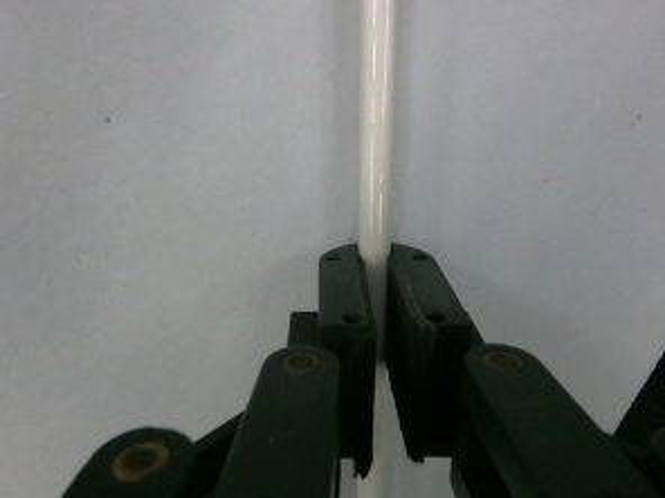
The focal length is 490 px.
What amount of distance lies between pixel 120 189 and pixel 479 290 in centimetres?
8.3

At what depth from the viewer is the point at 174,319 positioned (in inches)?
4.34

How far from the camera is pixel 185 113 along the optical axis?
10.3 cm

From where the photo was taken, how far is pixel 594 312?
0.369 feet

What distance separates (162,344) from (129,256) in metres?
0.021

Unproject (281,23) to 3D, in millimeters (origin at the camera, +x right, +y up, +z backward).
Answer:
(-10, 47, -100)

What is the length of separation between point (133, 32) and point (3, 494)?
0.112 m

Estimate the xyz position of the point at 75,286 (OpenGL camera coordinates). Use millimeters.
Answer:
(-58, -8, -109)

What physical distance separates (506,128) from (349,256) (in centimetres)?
4.4

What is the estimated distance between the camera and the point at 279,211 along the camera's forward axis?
107 millimetres

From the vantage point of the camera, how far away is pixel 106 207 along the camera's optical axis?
10.6 cm

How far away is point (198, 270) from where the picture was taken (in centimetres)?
10.9

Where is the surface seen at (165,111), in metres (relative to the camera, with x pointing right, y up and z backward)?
(-0.035, 0.029, -0.103)

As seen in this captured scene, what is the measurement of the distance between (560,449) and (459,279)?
0.212ft

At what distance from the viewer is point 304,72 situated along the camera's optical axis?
10.2 centimetres

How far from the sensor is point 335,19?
10.0cm

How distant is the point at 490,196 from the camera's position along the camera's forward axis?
10.7 cm

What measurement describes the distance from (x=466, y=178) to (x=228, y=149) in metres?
0.052
